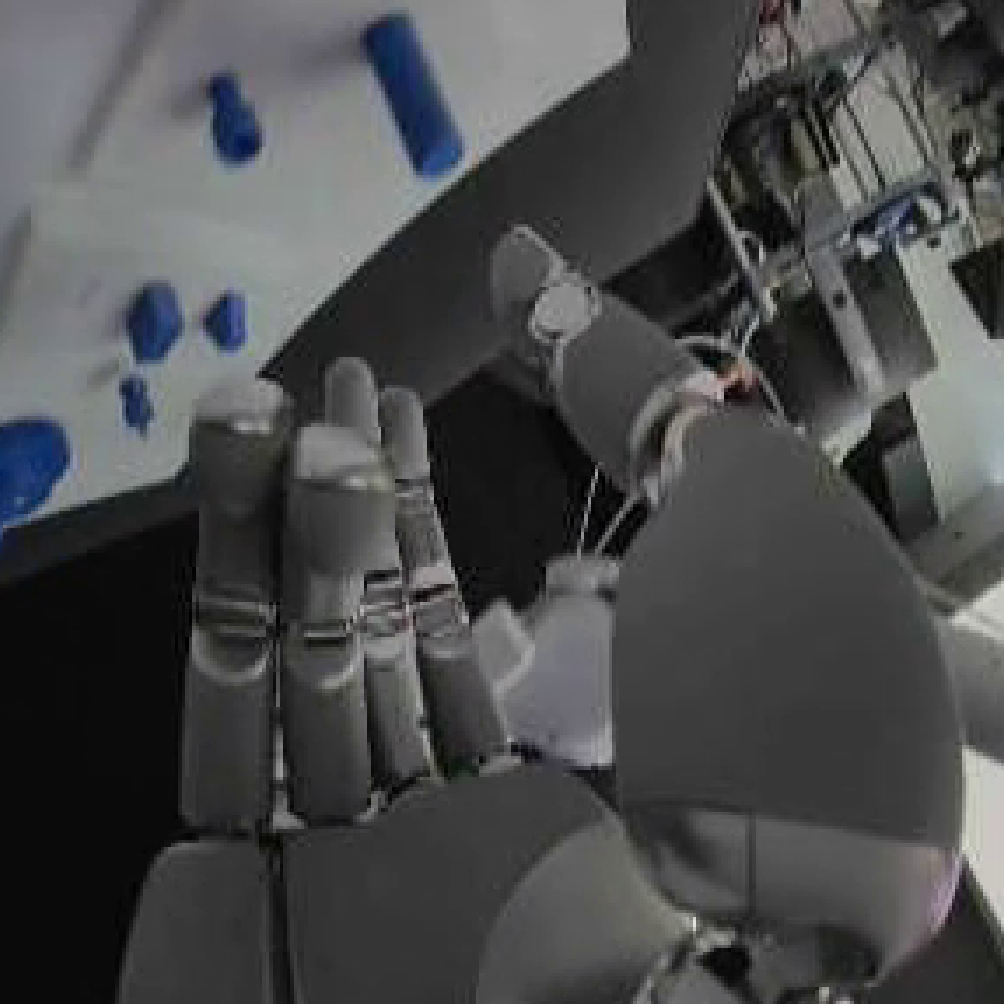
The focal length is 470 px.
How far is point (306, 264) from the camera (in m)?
0.208
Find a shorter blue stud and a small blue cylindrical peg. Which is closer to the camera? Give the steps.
Shorter blue stud: at (152, 320), depth ≈ 13.5 cm
Small blue cylindrical peg: at (393, 43), depth ≈ 10.8 cm
Comparison: 10.8 < 13.5
Closer: small blue cylindrical peg
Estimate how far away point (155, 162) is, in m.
0.100
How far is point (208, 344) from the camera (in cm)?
20.3
